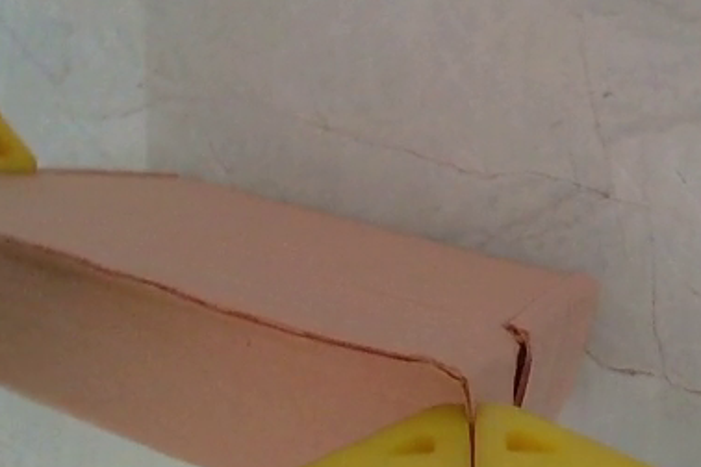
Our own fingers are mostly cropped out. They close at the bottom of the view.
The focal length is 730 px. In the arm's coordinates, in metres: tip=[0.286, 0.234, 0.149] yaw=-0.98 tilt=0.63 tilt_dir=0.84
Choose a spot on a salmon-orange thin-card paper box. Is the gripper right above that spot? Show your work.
Salmon-orange thin-card paper box: at (236, 330)
Where the gripper would land: (549, 348)
Error right in the image ~ -0.035 m
Error up in the image ~ 0.014 m
Image right, in the arm's axes = (cos(yaw), sin(yaw)) = (cos(-0.98), sin(-0.98)) = (0.557, -0.830)
Image up, in the arm's axes = (-sin(yaw), cos(yaw)) = (0.830, 0.557)
Move = error right * image right + error up * image up = -0.035 * (0.557, -0.830) + 0.014 * (0.830, 0.557) = (-0.008, 0.037) m
Goal = tip + move = (0.286, 0.234) + (-0.008, 0.037) = (0.278, 0.271) m
Length of the move = sqrt((-0.008)**2 + 0.037**2) = 0.038 m
Lined up (within 0.02 m)? 0.038 >= 0.02, so no
